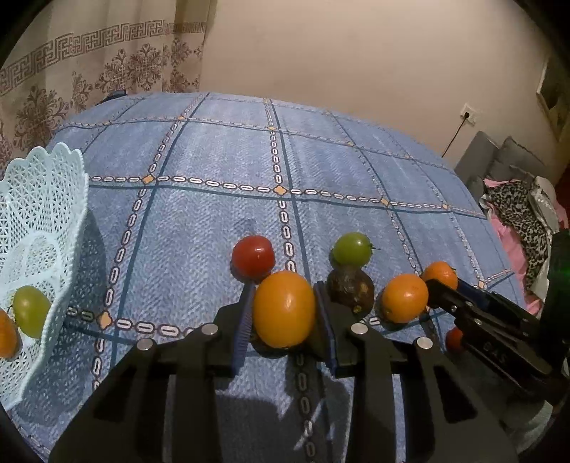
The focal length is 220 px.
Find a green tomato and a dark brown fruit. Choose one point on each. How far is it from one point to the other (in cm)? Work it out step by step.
Green tomato: at (351, 248), depth: about 15.5 cm
Dark brown fruit: at (351, 290), depth: about 13.0 cm
Gap across the image: about 2.6 cm
Depth gap = 15.5 - 13.0 = 2.5 cm
Distance = sqrt(gap across the image^2 + depth gap^2) = sqrt(2.6^2 + 2.5^2) = 3.6 cm
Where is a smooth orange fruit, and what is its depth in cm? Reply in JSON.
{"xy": [284, 303], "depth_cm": 10.3}
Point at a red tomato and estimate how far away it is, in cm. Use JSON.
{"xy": [253, 262], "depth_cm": 13.4}
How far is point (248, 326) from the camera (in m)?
0.094
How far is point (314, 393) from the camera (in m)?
0.106
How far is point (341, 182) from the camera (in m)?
0.238
